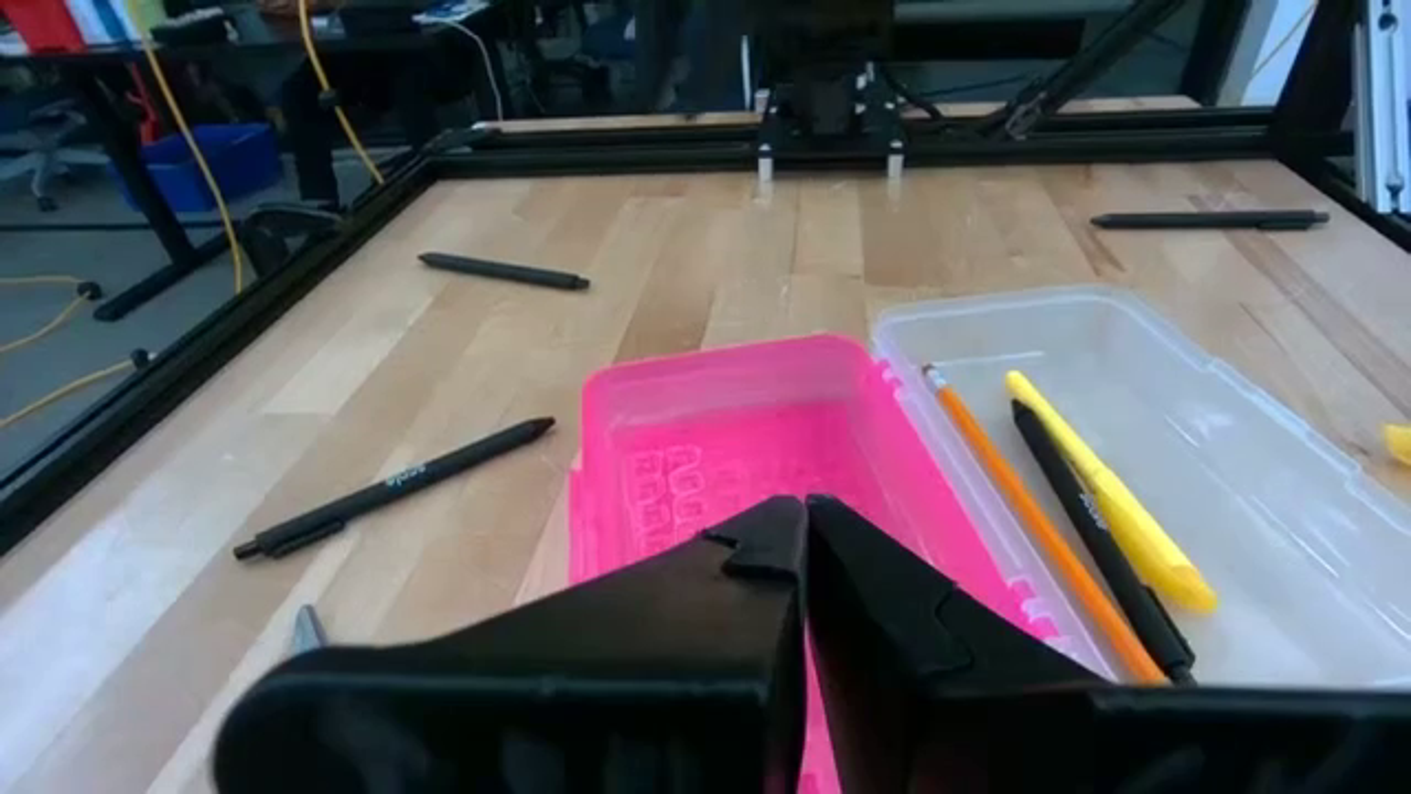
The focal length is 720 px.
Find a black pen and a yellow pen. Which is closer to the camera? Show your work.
Black pen: at (320, 521), depth ≈ 30.7 cm
Yellow pen: at (1154, 552), depth ≈ 25.2 cm
Comparison: 25.2 < 30.7
Closer: yellow pen
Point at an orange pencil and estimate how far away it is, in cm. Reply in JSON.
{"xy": [1105, 614], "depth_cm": 24.1}
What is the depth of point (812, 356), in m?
0.34
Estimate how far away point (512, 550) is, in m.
0.29
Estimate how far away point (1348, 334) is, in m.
0.37
